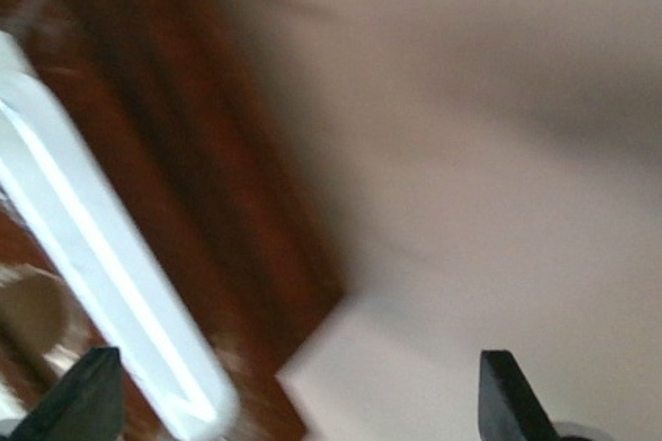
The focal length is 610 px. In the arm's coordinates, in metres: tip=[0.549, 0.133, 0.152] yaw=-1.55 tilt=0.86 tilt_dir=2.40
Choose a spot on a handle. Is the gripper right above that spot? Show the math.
Handle: at (72, 220)
Spot straight below the gripper: (557, 41)
Gap right in the image ≈ -0.134 m
Gap up in the image ≈ -0.057 m
Image right, in the arm's axes = (cos(yaw), sin(yaw)) = (cos(-1.55), sin(-1.55)) = (0.021, -1.000)
Image up, in the arm's axes = (-sin(yaw), cos(yaw)) = (1.000, 0.021)
Move = gap right · image right + gap up · image up = -0.134 · (0.021, -1.000) + (-0.057) · (1.000, 0.021) = (-0.060, 0.133) m
Target = tip + move = (0.549, 0.133) + (-0.060, 0.133) = (0.489, 0.266) m
Distance to move = √((-0.060)² + 0.133²) = 0.146 m
Lined up (within 0.02 m)? 0.146 ≥ 0.02, so no
